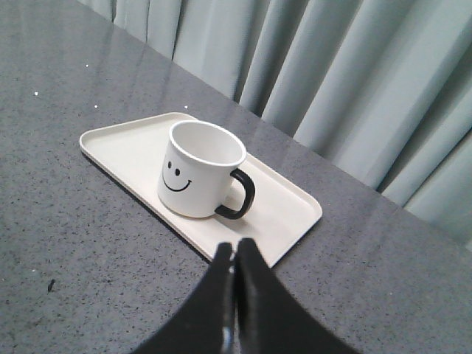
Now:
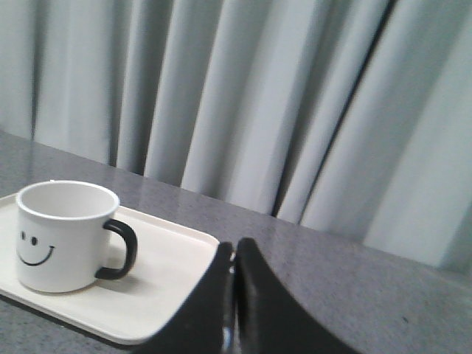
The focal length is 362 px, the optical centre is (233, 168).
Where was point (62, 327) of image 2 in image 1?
[186, 246]
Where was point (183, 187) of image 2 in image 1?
[295, 139]
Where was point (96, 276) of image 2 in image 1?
[215, 211]
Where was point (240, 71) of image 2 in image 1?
[392, 35]
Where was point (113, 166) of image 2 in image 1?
[237, 102]
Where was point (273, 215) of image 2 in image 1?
[379, 191]
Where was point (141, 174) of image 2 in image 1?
[259, 116]
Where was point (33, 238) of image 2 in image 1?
[177, 170]
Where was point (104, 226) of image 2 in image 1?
[231, 174]
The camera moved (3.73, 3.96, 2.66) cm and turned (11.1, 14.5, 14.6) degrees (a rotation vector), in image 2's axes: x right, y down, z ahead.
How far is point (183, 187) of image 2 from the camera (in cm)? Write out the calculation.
Match in image 1: (295, 139)
Lens distortion: small
Corrected for the turn = (295, 139) rotated by (-11.1, -14.5, -14.6) degrees = (203, 206)
Parallax in x = 203 - 183 = 20 px
Pixels from centre = 203 - 233 = -30 px
Depth = (focal length × move right - pixels from centre × move ahead) / parallax = (362 × 3.73 - (-30) × 2.66) / 20 = (1350.26 - (-79.8)) / 20 = 1430.06 / 20 = 71.5 cm
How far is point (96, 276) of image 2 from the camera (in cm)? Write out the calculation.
Match in image 1: (215, 211)
Lens distortion: small
Corrected for the turn = (215, 211) rotated by (-11.1, -14.5, -14.6) degrees = (140, 304)
Parallax in x = 140 - 96 = 44 px
Pixels from centre = 140 - 233 = -93 px
Depth = (focal length × move right - pixels from centre × move ahead) / parallax = (362 × 3.73 - (-93) × 2.66) / 44 = (1350.26 - (-247.38)) / 44 = 1597.64 / 44 = 36.3 cm
